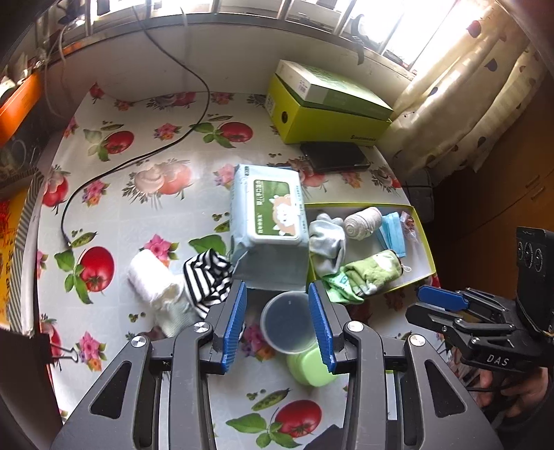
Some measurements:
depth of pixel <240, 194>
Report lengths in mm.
approx. 265 millimetres
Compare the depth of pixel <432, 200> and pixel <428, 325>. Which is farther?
pixel <432, 200>
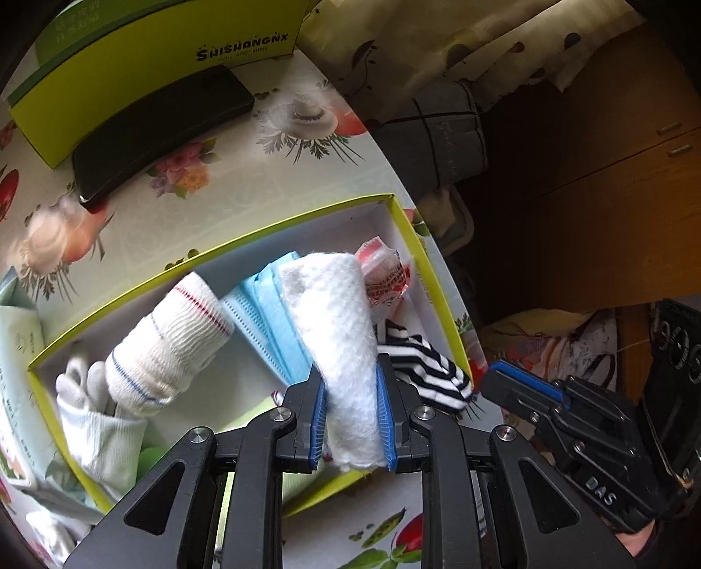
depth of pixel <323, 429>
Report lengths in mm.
approx. 83 millimetres
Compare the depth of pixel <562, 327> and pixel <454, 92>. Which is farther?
pixel <562, 327>
